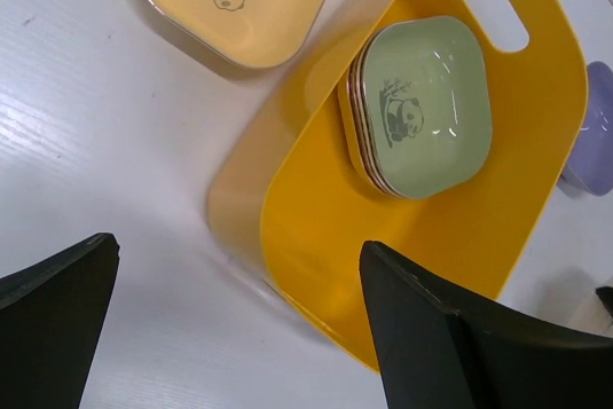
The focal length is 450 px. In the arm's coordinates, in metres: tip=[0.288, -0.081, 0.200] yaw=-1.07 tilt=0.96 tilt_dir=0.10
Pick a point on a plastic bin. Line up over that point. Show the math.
Plastic bin: pixel (291, 206)
Where the gripper would land: (115, 212)
Error right in the picture ~ 0.142 m
Error up in the picture ~ 0.002 m
Picture right, in the arm's axes = (cos(yaw), sin(yaw)) = (cos(-1.07), sin(-1.07)) = (0.480, -0.877)
Picture up, in the arm's axes = (-sin(yaw), cos(yaw)) = (0.877, 0.480)
Move = error right * picture right + error up * picture up = 0.142 * (0.480, -0.877) + 0.002 * (0.877, 0.480) = (0.070, -0.124) m
New position = tip + move = (0.288, -0.081) + (0.070, -0.124) = (0.358, -0.205) m
Distance to move = sqrt(0.070**2 + (-0.124)**2) = 0.142 m
Lined up already (within 0.02 m)? 0.142 >= 0.02, so no
